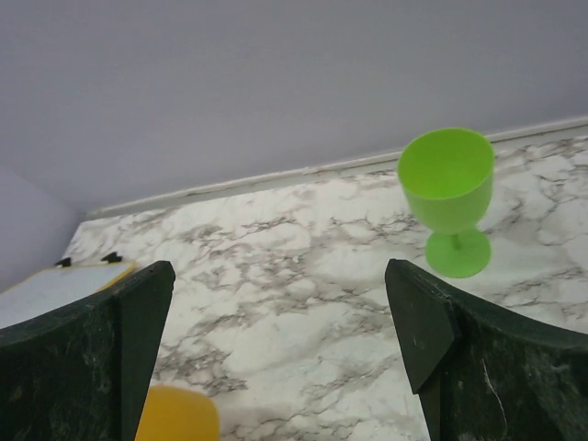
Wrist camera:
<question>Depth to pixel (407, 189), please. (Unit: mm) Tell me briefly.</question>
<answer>About 317 millimeters.</answer>
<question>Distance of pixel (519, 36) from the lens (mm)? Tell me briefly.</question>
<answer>About 406 millimeters.</answer>
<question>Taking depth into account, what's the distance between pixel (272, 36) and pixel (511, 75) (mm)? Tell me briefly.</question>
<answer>302 millimeters or so.</answer>
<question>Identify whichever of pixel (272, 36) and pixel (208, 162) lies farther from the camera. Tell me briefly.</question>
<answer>Pixel (208, 162), by depth.</answer>
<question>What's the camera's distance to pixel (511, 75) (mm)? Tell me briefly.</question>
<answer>447 millimeters, roughly.</answer>
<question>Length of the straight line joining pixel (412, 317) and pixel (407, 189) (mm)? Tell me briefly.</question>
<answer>Around 215 millimeters.</answer>
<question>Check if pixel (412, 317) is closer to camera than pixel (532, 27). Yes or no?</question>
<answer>yes</answer>
